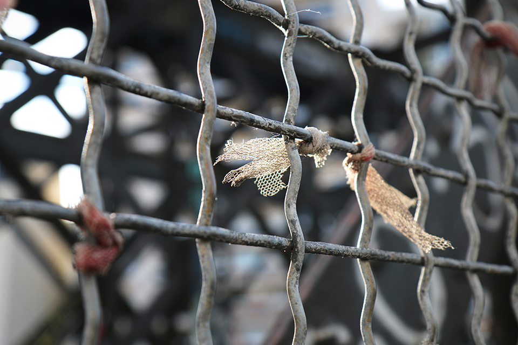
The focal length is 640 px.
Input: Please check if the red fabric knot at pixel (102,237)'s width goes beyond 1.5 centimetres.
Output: Yes
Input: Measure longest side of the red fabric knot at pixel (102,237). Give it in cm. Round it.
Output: 4 centimetres
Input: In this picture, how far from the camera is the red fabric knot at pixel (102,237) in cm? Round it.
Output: 34 centimetres
